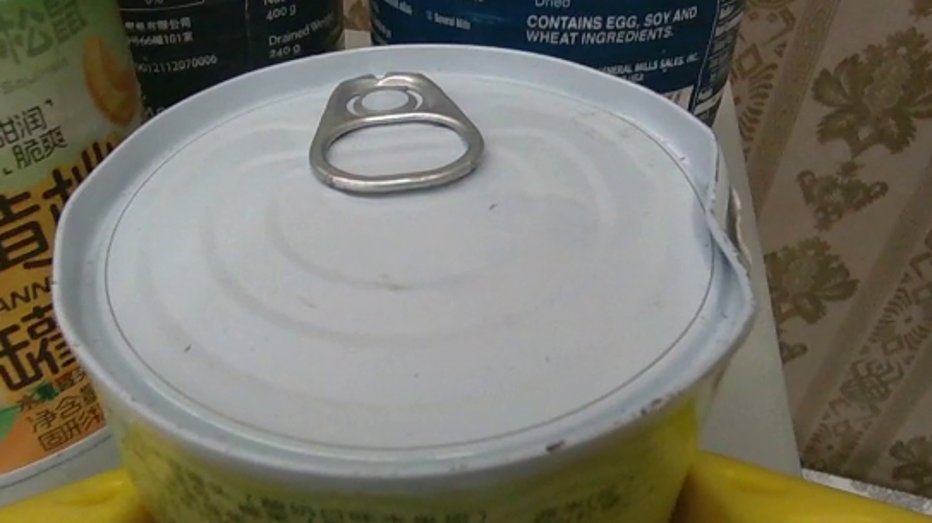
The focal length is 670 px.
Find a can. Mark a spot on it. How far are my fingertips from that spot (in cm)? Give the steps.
Where the fingertips would meet: at (422, 491), depth ≈ 9.3 cm
Can: at (402, 323), depth ≈ 5.9 cm
Ahead = object depth - fingertip depth = 5.9 - 9.3 = -3.4 cm
Right of the fingertips ≈ -0.2 cm
Down from the fingertips ≈ -2.8 cm
Total distance = √(ahead² + right² + down²) = √((-3.4)² + (-0.2)² + (-2.8)²) = 4.4 cm
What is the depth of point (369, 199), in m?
0.07
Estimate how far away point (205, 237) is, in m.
0.07
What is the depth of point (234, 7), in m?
0.15
